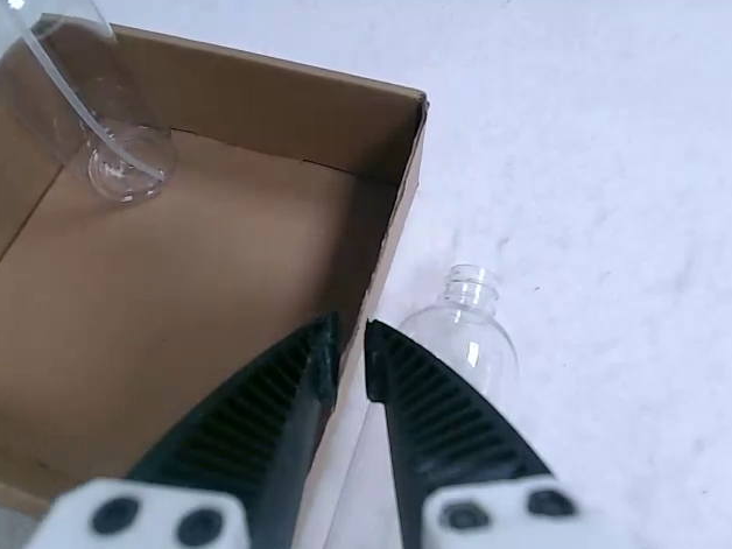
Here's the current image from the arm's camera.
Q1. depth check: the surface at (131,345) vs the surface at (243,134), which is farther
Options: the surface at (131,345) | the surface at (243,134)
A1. the surface at (243,134)

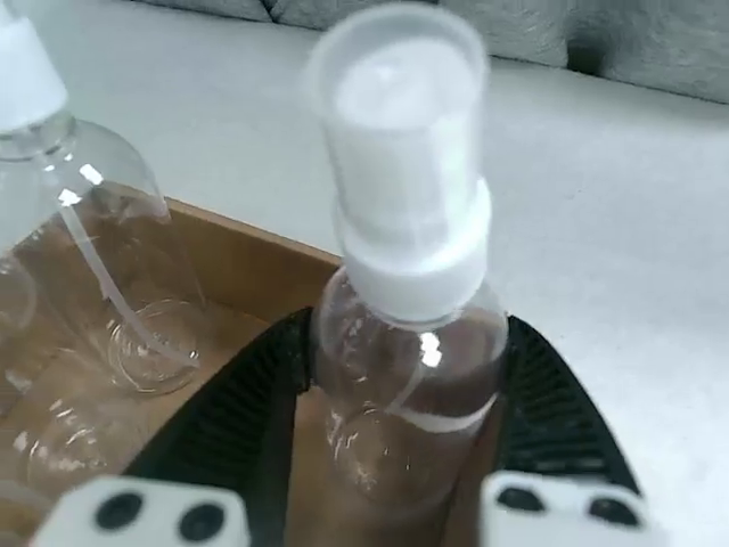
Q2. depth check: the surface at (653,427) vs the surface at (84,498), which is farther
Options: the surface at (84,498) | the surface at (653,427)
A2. the surface at (653,427)

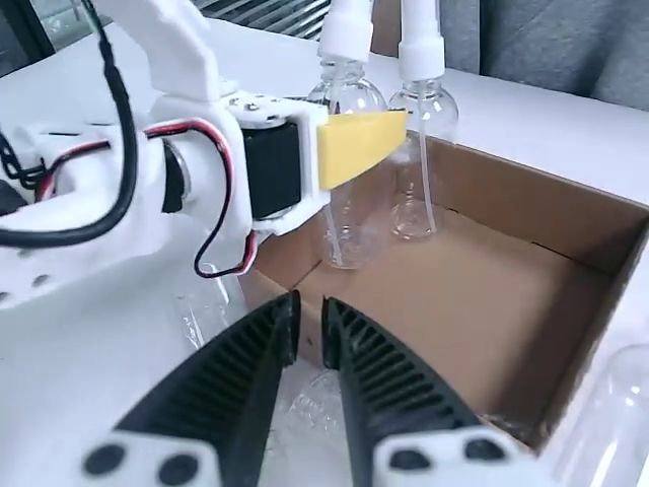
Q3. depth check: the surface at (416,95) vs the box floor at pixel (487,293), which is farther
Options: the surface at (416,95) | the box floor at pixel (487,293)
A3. the box floor at pixel (487,293)

